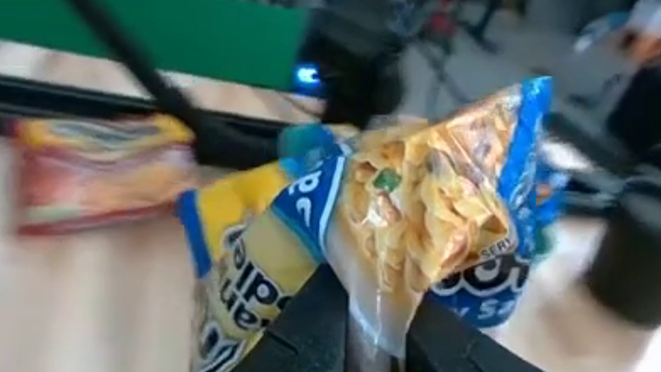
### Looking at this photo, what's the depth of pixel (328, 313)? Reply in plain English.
I'd estimate 83mm.

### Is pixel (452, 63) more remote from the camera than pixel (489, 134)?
Yes.

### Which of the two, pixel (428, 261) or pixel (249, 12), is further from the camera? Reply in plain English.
Pixel (249, 12), by depth.

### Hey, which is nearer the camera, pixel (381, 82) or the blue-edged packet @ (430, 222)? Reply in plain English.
I'd say the blue-edged packet @ (430, 222).

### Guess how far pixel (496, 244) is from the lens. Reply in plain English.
The depth is 103mm.

